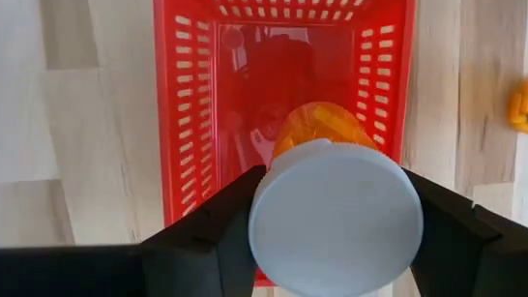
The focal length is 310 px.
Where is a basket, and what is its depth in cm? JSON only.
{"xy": [278, 40], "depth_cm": 19.1}
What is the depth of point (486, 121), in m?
0.211
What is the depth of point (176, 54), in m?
0.144
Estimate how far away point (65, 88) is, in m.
0.191
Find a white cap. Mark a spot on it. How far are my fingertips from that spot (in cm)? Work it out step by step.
Where the fingertips would meet: pixel (333, 176), depth ~ 10.9 cm
White cap: pixel (337, 216), depth ~ 7.8 cm
Ahead = object depth - fingertip depth = 7.8 - 10.9 = -3.1 cm
Right of the fingertips ~ -0.2 cm
Down from the fingertips ~ 0.5 cm
Distance = sqrt(ahead**2 + right**2 + down**2) = sqrt((-3.1)**2 + (-0.2)**2 + 0.5**2) = 3.1 cm
